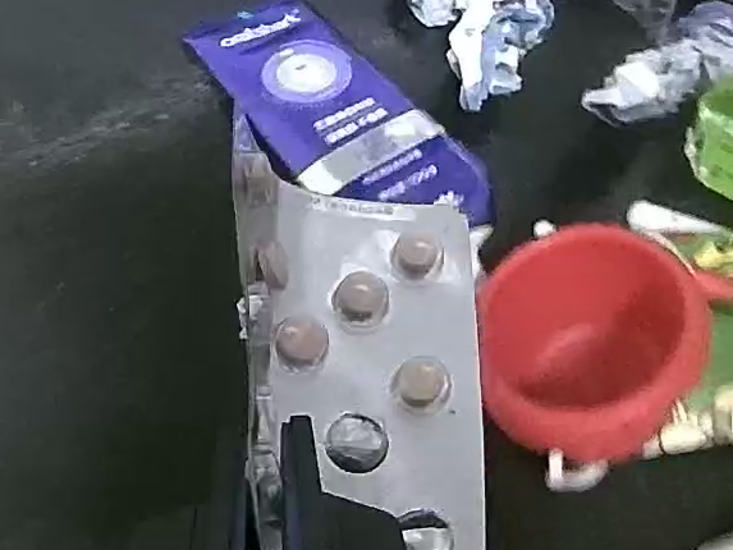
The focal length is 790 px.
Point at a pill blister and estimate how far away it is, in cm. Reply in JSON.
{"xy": [360, 297], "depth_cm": 15.6}
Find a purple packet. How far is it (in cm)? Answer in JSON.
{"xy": [324, 106], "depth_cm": 27.2}
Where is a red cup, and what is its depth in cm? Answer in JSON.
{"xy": [594, 326], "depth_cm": 21.8}
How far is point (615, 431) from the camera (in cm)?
17.6
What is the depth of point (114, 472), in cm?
22.3
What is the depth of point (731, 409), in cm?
21.1
